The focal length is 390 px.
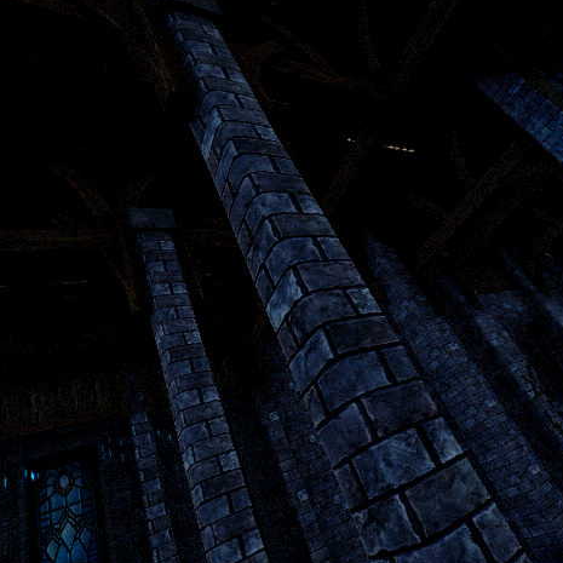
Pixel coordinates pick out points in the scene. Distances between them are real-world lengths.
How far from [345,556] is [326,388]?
8713mm

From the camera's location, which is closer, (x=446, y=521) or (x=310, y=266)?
(x=446, y=521)

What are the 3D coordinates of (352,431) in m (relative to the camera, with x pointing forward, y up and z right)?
(1.78, -0.70, 0.34)

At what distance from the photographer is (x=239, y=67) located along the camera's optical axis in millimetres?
3909

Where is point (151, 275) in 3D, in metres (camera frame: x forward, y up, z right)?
(5.60, 0.08, -1.79)

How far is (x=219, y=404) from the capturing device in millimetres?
4744

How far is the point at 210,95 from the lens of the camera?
124 inches

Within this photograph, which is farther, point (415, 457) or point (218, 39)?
point (218, 39)

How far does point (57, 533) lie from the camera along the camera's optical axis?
24.9 ft

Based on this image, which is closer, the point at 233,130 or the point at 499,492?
the point at 233,130

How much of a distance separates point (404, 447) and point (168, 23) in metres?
4.21

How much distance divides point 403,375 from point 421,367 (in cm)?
873

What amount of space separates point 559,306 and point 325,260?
13657 mm

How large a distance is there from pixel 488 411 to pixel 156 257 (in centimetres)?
759

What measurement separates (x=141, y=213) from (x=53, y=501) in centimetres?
606

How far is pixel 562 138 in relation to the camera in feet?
21.2

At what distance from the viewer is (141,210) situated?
6.20 m

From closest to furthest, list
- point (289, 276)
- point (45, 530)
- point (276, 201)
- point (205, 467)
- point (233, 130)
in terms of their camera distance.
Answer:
point (289, 276), point (276, 201), point (233, 130), point (205, 467), point (45, 530)

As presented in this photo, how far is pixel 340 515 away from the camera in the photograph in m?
9.02

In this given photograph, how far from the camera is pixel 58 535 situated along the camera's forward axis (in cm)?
758

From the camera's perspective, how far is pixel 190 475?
4.33 m

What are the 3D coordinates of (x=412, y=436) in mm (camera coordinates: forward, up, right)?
(1722, -710, 602)

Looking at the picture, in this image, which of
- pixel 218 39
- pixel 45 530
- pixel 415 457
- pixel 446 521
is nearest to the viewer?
pixel 446 521
